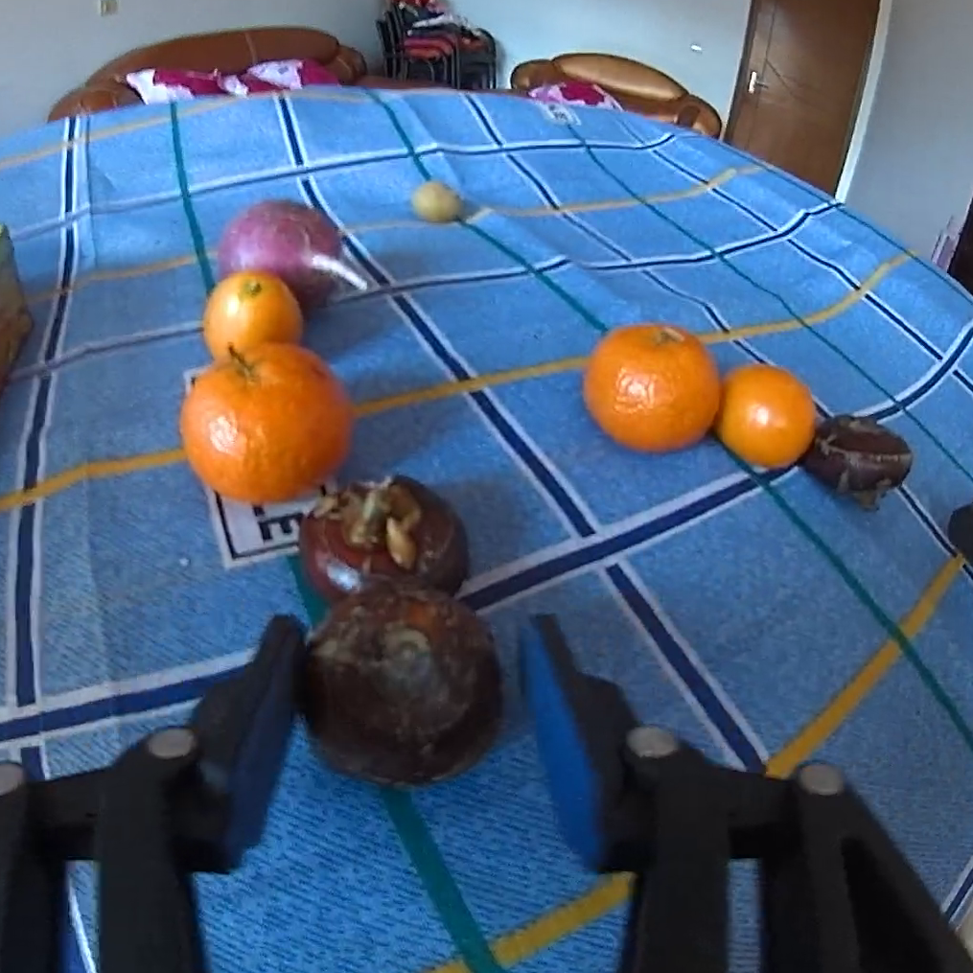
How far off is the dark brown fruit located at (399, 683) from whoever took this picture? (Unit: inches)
Around 3.9 in
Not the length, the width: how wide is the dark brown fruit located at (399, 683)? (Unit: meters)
Around 0.037 m
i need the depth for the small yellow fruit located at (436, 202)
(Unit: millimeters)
Around 320 mm
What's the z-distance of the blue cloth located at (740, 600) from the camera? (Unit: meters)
Around 0.147 m
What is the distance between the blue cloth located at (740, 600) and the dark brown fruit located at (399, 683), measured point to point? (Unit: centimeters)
Around 10.7 cm
